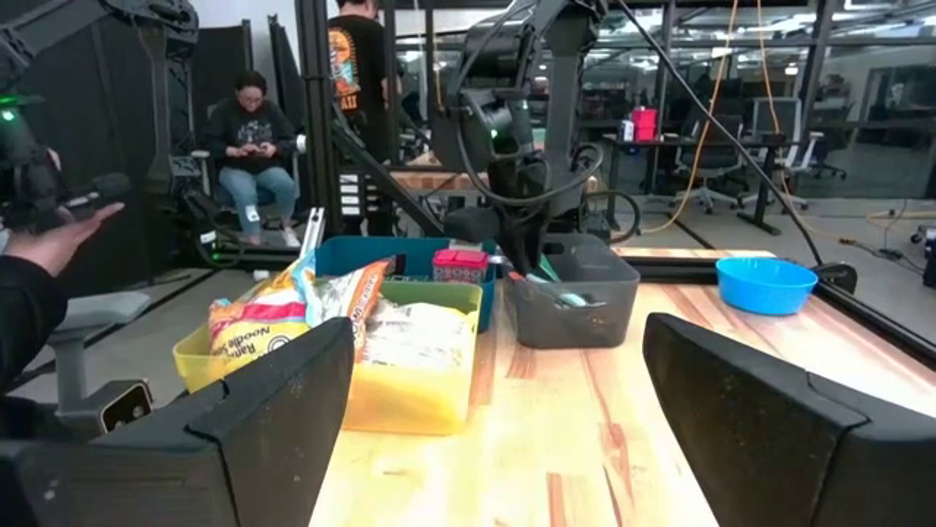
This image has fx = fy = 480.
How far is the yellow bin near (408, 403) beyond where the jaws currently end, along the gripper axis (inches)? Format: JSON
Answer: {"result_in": 8.4}
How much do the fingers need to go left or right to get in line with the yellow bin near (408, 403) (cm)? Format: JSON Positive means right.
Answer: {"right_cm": -5.5}
